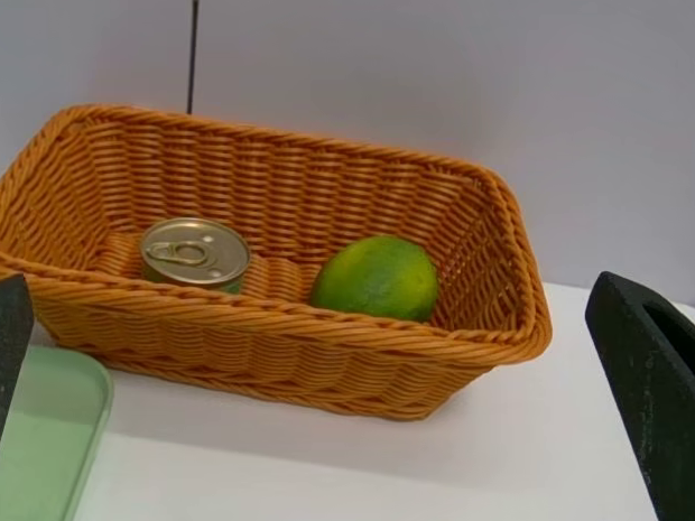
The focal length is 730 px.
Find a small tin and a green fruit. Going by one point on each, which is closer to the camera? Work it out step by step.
Small tin: pixel (191, 247), depth ≈ 44.9 cm
Green fruit: pixel (376, 280), depth ≈ 40.6 cm
Depths: 40.6 < 44.9
Closer to the camera: green fruit
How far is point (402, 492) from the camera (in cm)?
39.2
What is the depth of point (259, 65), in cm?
46.4
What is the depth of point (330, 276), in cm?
41.6
